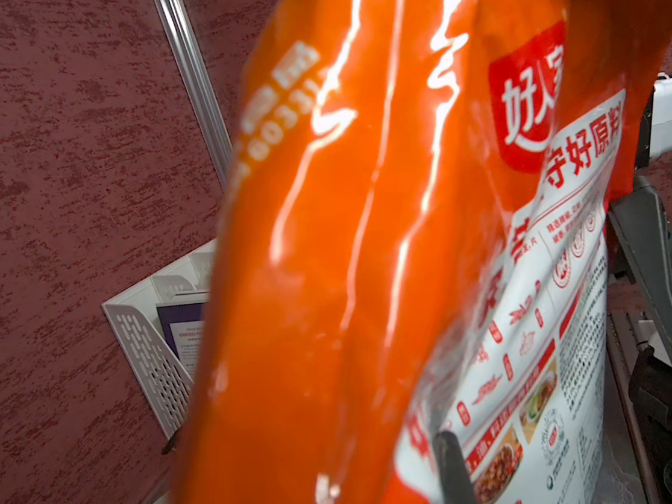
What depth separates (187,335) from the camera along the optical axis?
27.92 inches

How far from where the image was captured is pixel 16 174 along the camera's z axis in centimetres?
62.4

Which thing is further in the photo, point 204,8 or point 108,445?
point 204,8

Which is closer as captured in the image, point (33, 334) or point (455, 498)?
point (455, 498)

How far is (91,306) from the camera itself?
0.698 meters

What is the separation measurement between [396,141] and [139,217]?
778 mm

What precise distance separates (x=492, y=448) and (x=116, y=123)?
0.782m

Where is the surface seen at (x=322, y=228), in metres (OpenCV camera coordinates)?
(-0.001, -0.003, 0.063)

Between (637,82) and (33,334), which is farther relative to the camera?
(33,334)

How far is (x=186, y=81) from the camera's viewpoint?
86.5 centimetres

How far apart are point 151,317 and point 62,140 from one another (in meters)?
0.268

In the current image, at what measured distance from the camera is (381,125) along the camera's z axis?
0.062 meters

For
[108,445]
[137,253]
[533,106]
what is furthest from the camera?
[137,253]

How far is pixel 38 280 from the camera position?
64.1 centimetres

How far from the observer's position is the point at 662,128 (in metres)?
0.260

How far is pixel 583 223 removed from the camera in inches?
4.93

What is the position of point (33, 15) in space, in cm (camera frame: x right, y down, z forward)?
(-40.3, -30.9, 64.8)

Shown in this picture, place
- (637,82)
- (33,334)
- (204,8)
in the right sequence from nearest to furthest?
1. (637,82)
2. (33,334)
3. (204,8)

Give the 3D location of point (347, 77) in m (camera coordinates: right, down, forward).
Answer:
(0.002, -0.025, 0.061)

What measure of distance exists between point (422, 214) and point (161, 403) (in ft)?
2.586

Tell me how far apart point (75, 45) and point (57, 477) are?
22.47 inches

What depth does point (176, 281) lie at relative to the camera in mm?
737
